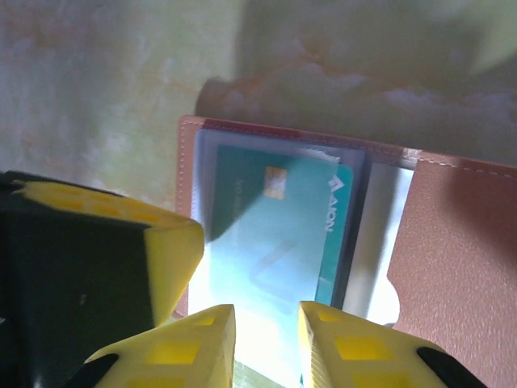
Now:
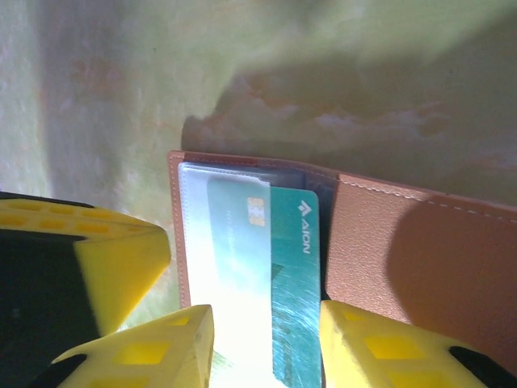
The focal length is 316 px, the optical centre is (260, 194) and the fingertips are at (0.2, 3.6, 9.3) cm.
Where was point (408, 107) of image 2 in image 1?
[501, 89]
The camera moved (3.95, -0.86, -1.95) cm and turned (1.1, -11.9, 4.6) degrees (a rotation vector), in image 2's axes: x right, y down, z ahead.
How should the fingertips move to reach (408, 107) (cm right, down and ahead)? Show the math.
Same point in image 1: (501, 89)
Lens distortion: small
Corrected for the turn = (501, 89) rotated by (-1.1, 11.9, -4.6) degrees = (612, 48)
Shift in x = 612 - 408 = 204 px
Pixels from centre = 612 - 260 = 352 px
Depth = (focal length * move right - pixels from centre * move ahead) / shift = (316 * 3.95 - 352 * (-1.95)) / 204 = (1248.2 - (-686.4)) / 204 = 1934.6 / 204 = 9.5 cm
Right of the camera = (x - centre x) * depth / focal length = (408 - 260) * 9.5 / 316 = 4.4 cm
Down from the camera = (y - centre y) * depth / focal length = (107 - 194) * 9.5 / 316 = -2.6 cm
From the fingertips = (right, down, depth) - fingertips = (4.4, -2.6, 9.5) - (0.2, 3.6, 9.3) = (4.2, -6.2, 0.2) cm
Would the fingertips close on that exact spot? no
